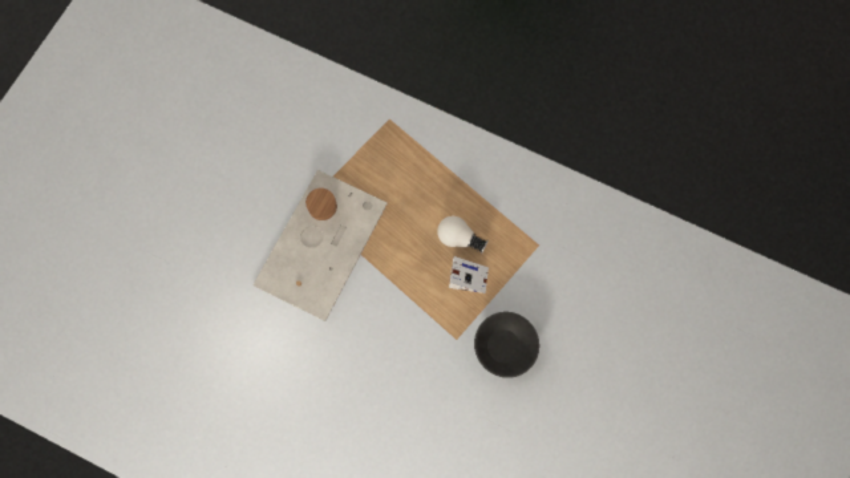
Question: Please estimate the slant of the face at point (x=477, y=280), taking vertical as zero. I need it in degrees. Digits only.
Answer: 55

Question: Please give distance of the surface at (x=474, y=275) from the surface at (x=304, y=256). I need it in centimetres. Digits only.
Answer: 26.6

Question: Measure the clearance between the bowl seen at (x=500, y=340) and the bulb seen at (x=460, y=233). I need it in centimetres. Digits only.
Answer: 9.5

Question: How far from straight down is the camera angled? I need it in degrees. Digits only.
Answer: 14

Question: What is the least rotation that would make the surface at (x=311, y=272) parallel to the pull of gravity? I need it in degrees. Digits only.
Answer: 90

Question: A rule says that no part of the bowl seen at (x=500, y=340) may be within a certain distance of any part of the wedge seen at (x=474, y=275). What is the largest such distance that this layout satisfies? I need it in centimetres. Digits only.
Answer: 4.7

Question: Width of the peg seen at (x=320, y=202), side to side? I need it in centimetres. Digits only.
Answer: 4.6

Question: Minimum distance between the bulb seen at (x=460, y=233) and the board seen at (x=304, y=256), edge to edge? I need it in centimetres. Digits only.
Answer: 9.2

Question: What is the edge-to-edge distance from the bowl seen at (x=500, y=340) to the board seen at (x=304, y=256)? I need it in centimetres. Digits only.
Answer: 21.4

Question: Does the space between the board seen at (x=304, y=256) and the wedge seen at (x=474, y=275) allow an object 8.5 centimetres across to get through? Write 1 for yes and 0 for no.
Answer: 1

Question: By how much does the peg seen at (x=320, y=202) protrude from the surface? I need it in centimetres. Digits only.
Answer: 2.4

